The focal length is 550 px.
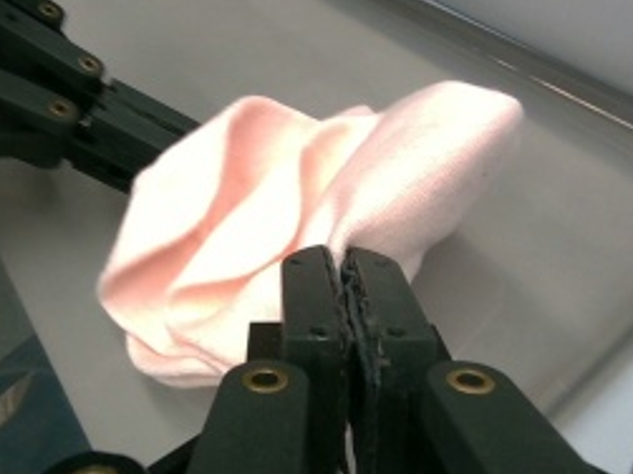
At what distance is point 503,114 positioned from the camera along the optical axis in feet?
0.34

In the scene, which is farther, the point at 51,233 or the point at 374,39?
the point at 374,39

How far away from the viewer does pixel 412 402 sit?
0.07m

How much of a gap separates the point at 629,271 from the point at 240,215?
9.8 centimetres

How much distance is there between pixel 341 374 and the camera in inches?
3.03

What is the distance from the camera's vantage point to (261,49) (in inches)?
8.71

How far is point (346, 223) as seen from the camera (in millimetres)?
101

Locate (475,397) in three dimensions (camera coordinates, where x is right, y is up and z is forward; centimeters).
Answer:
(1.9, -1.9, 6.7)

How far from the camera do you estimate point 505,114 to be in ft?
0.34

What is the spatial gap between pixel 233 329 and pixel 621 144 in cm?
12.6

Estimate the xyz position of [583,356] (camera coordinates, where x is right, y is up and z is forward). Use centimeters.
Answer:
(6.3, -2.9, 13.2)

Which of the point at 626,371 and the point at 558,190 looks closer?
the point at 626,371

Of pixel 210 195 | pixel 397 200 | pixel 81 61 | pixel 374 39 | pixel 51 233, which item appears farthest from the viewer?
pixel 374 39

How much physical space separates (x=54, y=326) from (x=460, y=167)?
133 mm

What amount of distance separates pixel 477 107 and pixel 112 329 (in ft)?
0.40

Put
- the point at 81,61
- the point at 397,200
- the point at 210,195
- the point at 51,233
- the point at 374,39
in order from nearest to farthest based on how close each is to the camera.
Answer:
the point at 397,200 → the point at 210,195 → the point at 81,61 → the point at 51,233 → the point at 374,39

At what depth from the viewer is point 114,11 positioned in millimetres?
260

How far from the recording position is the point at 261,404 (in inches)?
2.49

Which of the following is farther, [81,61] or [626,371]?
[81,61]

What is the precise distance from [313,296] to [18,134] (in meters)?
0.09

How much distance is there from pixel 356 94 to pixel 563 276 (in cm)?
9.4

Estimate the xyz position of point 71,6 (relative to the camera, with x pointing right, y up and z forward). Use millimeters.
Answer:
(-123, 116, 271)

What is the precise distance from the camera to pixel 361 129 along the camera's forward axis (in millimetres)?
124
